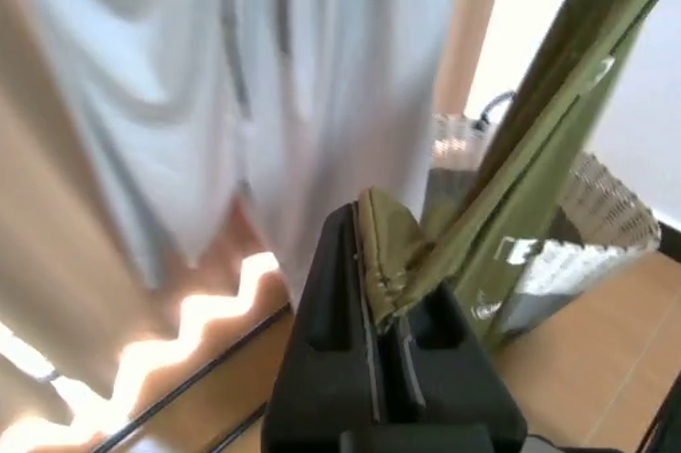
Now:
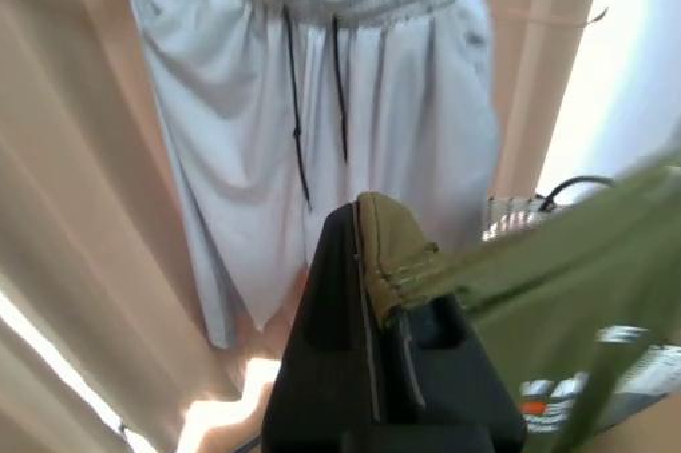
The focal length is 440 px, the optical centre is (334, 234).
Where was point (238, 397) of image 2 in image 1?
[175, 335]
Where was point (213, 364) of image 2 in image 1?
[146, 304]
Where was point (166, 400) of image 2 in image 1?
[99, 345]
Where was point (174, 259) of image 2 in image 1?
[88, 191]
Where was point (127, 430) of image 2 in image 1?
[61, 378]
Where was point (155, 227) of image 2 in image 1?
[61, 154]
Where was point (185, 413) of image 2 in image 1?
[119, 356]
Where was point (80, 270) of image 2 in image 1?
out of view
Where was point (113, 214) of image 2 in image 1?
[4, 138]
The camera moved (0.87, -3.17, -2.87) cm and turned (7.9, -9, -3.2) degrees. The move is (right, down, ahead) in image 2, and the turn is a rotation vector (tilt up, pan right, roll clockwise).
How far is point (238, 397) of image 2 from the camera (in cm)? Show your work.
In image 1: (175, 335)
Lens distortion: small
Without the rotation = (175, 335) rotated by (-7.9, 9, 3.2) degrees = (238, 388)
Disparity in y = 388 - 397 = -9 px, too small to triangulate
Estimated depth: about 107.1 cm
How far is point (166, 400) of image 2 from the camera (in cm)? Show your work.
In image 1: (99, 345)
Lens distortion: small
Without the rotation = (99, 345) rotated by (-7.9, 9, 3.2) degrees = (167, 391)
Disparity in y = 391 - 400 = -9 px, too small to triangulate
Estimated depth: about 95.7 cm
